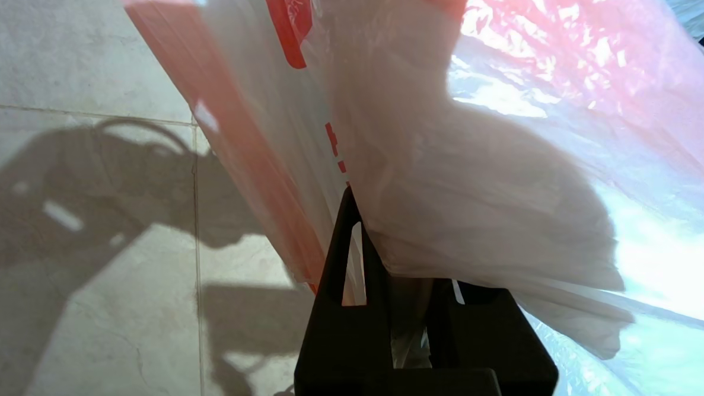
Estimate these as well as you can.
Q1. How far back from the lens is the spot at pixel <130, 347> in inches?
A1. about 14.8 inches

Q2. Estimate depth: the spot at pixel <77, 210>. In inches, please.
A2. about 13.6 inches

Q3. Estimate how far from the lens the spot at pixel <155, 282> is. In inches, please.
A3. about 14.3 inches

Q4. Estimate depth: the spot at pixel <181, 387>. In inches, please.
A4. about 15.3 inches

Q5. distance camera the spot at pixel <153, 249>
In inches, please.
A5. about 14.2 inches

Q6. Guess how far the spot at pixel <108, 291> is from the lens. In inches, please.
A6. about 14.1 inches

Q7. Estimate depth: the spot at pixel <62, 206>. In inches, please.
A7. about 13.5 inches

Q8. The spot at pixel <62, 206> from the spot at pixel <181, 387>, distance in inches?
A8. about 8.2 inches

